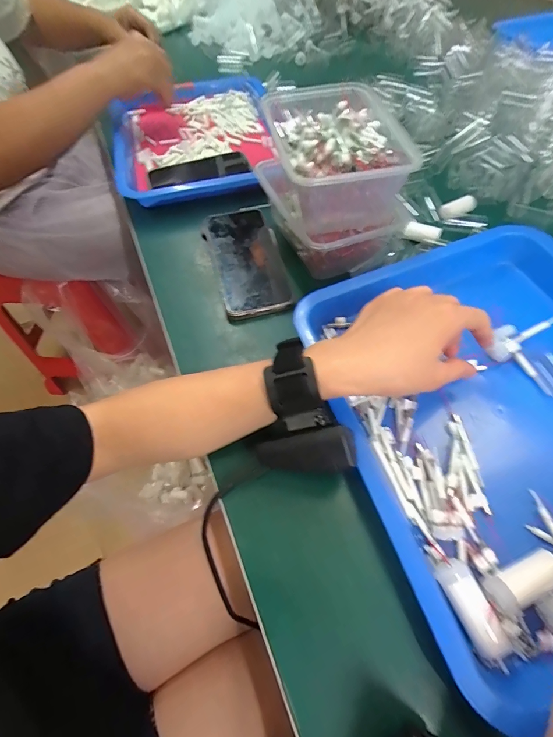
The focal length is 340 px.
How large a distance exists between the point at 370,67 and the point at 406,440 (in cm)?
85.0

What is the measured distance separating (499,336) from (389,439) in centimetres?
13.4

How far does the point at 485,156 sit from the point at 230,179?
0.370 meters

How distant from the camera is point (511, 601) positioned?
211mm

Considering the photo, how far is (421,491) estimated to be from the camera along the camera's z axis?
0.869ft

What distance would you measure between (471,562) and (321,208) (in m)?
0.322

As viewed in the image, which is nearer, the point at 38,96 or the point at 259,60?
the point at 38,96

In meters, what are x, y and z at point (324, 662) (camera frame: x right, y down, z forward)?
(0.031, 0.191, 0.223)

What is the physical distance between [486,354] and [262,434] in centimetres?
21.0

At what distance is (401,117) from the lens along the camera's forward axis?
562 millimetres

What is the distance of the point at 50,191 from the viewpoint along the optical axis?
66.3cm

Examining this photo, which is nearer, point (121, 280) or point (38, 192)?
point (38, 192)

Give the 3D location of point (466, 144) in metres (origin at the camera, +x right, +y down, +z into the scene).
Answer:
(0.280, -0.330, 0.507)

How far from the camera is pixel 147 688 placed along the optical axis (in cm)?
36.3

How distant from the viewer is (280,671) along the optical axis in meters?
0.222

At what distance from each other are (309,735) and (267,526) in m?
0.117

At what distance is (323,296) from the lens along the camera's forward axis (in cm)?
34.3

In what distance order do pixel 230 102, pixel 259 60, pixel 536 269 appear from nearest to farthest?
pixel 536 269 < pixel 230 102 < pixel 259 60

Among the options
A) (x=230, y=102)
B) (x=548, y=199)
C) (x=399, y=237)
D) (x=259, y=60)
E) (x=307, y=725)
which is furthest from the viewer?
(x=259, y=60)

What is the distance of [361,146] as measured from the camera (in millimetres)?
325

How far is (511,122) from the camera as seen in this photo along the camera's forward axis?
0.514 m

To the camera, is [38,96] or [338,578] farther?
[38,96]

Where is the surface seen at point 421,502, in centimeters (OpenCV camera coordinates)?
(11.1, 10.2, 26.1)
